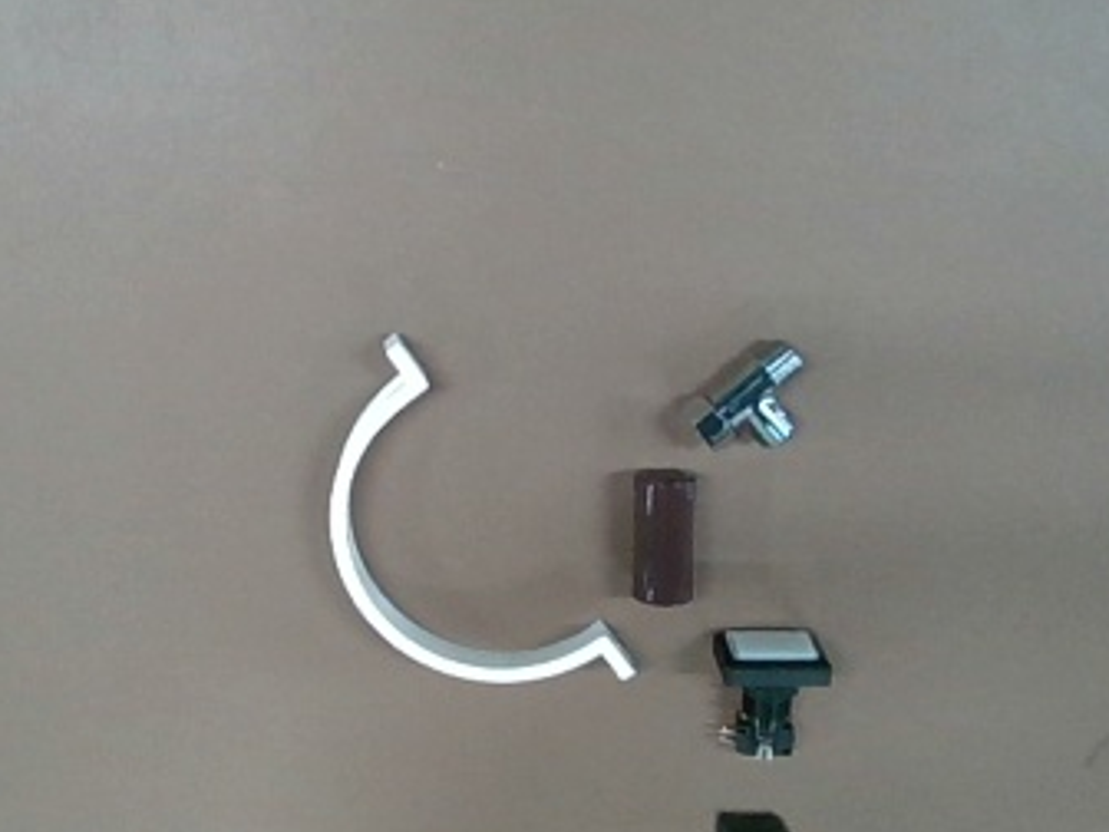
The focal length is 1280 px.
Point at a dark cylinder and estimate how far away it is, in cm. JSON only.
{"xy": [665, 493], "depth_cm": 59.8}
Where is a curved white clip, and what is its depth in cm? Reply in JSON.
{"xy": [592, 642], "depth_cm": 61.8}
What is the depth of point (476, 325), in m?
0.612
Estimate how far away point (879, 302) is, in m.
0.603
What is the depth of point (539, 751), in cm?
65.0
